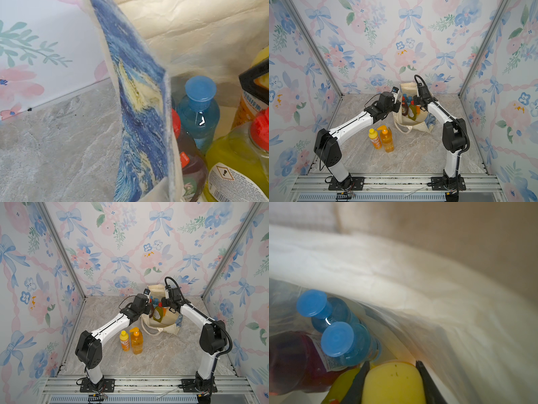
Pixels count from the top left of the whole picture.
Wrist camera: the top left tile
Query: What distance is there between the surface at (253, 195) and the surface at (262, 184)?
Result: 2.4 cm
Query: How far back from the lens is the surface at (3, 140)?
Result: 44.1 cm
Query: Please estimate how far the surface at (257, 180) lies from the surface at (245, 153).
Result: 3.0 cm
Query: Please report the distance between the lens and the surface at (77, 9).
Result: 39.5 cm
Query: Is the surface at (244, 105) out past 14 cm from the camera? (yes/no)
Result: yes
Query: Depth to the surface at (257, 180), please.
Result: 20.5 cm
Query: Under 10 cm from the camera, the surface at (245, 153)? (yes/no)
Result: no
